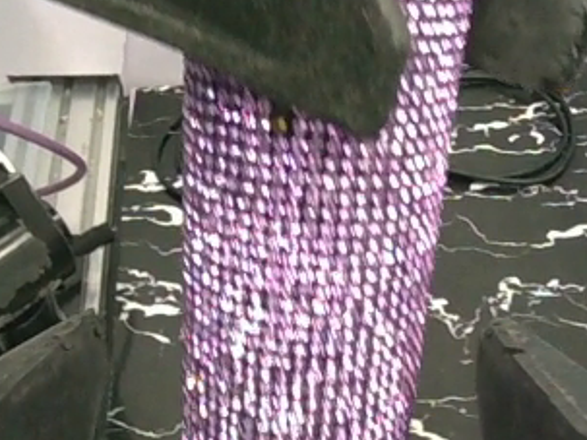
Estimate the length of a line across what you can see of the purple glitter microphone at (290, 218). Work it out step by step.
True size ≈ 3.6 cm
Opposite edges: (187, 203), (436, 239)
Apparent size = √((436 - 187)² + (239 - 203)²) = 252 px
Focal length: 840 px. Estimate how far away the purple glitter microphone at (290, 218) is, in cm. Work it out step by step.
Depth = focal length · true size / apparent size = 840 · 3.6 / 252 = 12.0 cm
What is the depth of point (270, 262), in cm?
11.3
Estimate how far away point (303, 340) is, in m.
0.116
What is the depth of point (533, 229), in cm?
63.5
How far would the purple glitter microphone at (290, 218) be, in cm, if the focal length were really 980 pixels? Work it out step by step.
Depth = focal length · true size / apparent size = 980 · 3.6 / 252 = 14.0 cm
